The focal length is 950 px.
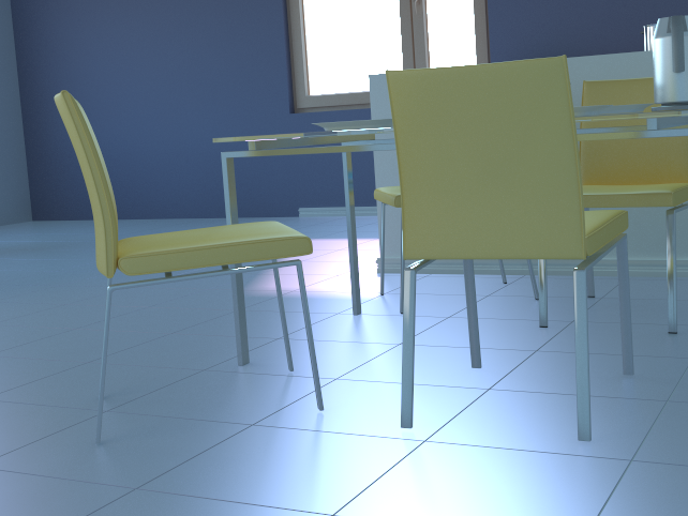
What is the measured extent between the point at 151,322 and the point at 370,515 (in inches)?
71.9

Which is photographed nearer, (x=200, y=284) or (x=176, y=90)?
(x=200, y=284)

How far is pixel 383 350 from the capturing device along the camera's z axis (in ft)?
8.34

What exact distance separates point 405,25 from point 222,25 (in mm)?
1397

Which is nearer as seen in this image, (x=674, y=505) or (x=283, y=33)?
(x=674, y=505)

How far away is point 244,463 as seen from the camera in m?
1.77

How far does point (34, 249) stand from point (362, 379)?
3851 mm

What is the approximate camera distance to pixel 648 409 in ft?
6.15

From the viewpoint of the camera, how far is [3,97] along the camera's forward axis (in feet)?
24.8

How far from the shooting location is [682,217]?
3263 mm

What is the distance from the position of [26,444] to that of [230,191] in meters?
0.79

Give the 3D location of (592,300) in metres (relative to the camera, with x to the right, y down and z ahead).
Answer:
(0.79, 0.14, 3.00)

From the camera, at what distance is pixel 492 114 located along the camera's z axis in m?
1.70

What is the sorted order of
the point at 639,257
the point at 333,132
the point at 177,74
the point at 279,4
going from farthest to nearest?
1. the point at 177,74
2. the point at 279,4
3. the point at 639,257
4. the point at 333,132

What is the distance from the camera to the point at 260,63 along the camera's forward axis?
657 centimetres

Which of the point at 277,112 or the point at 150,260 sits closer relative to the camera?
the point at 150,260

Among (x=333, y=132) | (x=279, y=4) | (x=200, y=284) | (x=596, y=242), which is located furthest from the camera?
(x=279, y=4)

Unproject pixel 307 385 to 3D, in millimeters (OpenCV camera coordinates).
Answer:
(-85, 299, 2254)

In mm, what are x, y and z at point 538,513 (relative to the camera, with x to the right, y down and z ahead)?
(294, 386, 1435)

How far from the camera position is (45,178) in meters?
7.69

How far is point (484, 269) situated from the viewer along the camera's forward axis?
3.64 m

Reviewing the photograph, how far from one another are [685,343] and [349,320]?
1.04m

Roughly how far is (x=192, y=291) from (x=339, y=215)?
2792mm
